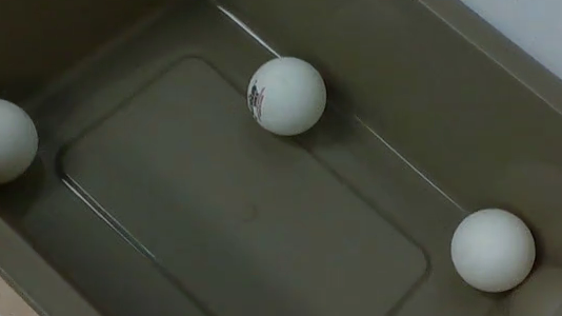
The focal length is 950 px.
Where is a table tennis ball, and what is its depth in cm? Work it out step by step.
Position in the image: (494, 239)
Edges: (452, 250), (535, 250)
Size in pixels = 535 - 452 = 83 px
Real size ~ 3.9 cm
Distance = focal length * real size / size in pixels = 950 * 3.9 / 83 = 44.6 cm
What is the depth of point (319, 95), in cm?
47.9
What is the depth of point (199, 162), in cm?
48.4
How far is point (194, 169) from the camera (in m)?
0.482
